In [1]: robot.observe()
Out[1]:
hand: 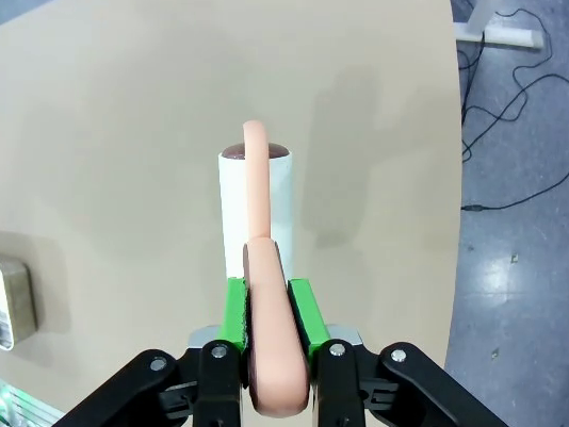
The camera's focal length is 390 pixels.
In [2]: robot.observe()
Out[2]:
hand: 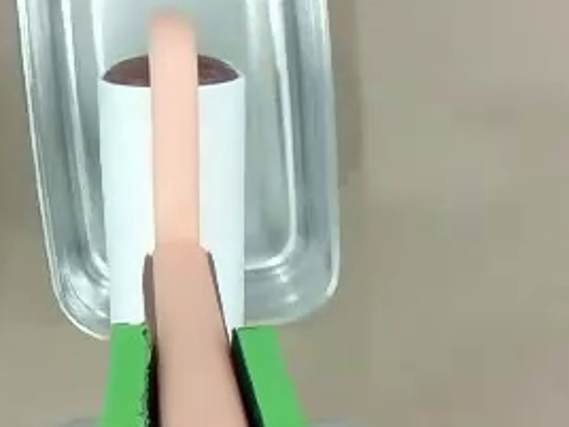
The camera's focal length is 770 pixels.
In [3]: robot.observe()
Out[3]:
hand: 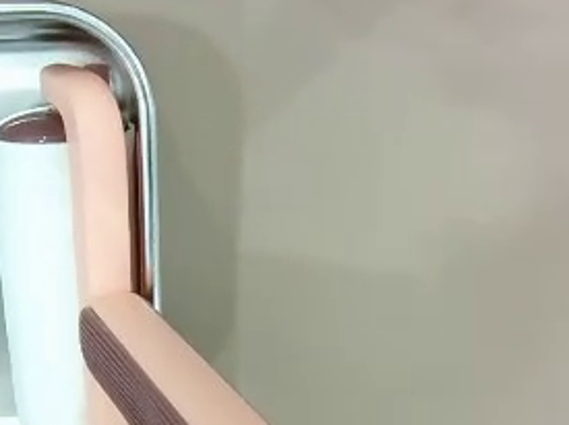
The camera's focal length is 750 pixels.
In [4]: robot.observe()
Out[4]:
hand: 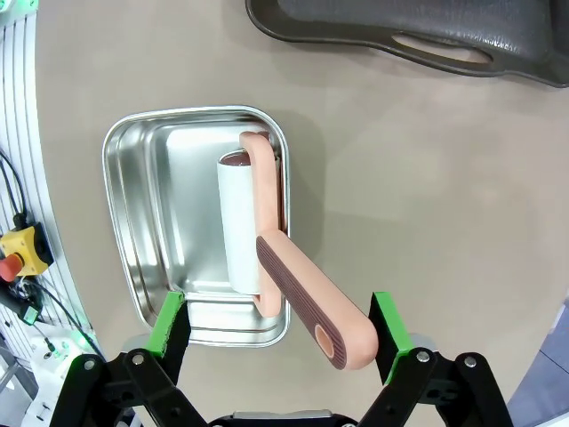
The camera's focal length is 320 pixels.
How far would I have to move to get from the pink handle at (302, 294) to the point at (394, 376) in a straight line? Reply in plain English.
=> The pink handle at (302, 294) and the point at (394, 376) sit about 6.7 cm from each other.
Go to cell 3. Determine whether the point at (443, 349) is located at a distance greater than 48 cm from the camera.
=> No.
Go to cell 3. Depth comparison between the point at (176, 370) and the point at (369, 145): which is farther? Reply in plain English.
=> Seen from the camera, of the point at (176, 370) and the point at (369, 145) the further one is the point at (369, 145).
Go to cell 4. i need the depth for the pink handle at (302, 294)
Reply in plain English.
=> The depth of the pink handle at (302, 294) is 14.7 cm.
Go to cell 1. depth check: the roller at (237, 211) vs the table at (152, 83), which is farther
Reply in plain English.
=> Measured from the camera, the farther of the roller at (237, 211) and the table at (152, 83) is the table.
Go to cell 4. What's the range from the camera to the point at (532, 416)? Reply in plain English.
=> Looking through the camera, the point at (532, 416) is about 164.1 cm away.
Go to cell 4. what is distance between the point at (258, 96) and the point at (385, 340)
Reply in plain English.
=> Taking depth into account, the point at (258, 96) and the point at (385, 340) are 19.0 cm apart.
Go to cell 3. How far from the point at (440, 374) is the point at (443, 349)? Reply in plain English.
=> The real-world distance between the point at (443, 349) and the point at (440, 374) is approximately 1.1 cm.
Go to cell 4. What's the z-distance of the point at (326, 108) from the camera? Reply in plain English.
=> Relative to the camera, the point at (326, 108) sits at a depth of 23.2 cm.
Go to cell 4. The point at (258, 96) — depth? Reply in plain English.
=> The point at (258, 96) has a depth from the camera of 23.1 cm.
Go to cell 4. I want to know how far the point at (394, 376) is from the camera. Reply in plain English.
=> In camera coordinates, the point at (394, 376) has a depth of 8.6 cm.
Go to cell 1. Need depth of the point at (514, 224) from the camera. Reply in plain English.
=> The point at (514, 224) lies at roughly 101.0 cm from the camera.
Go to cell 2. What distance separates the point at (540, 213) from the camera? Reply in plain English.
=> The z-distance from the camera to the point at (540, 213) is 40.9 cm.
